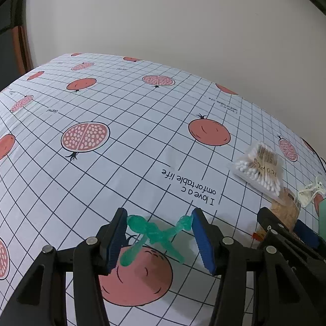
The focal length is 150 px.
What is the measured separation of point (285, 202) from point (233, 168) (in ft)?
0.278

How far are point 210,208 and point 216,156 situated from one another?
0.077 m

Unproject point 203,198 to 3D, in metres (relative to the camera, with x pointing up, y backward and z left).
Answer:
(-0.038, -0.161, -0.044)

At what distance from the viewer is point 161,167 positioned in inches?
6.95

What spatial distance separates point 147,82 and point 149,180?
0.235 metres

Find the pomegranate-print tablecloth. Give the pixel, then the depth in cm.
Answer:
(108, 175), 16.1 cm

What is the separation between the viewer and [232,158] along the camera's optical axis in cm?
20.3

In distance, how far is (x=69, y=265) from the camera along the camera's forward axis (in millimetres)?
56

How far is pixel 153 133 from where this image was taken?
0.681 ft

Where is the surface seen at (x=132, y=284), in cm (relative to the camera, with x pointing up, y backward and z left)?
(-10.4, -10.2, 2.6)

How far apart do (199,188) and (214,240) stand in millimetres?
96

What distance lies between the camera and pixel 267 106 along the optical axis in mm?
360

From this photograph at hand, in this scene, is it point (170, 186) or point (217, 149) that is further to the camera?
point (217, 149)

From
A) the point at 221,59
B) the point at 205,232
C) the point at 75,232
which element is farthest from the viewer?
the point at 221,59

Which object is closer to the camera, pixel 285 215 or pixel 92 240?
pixel 92 240

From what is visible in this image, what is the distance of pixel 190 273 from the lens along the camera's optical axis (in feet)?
0.372

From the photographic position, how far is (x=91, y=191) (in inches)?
5.78

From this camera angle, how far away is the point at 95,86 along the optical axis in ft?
0.900
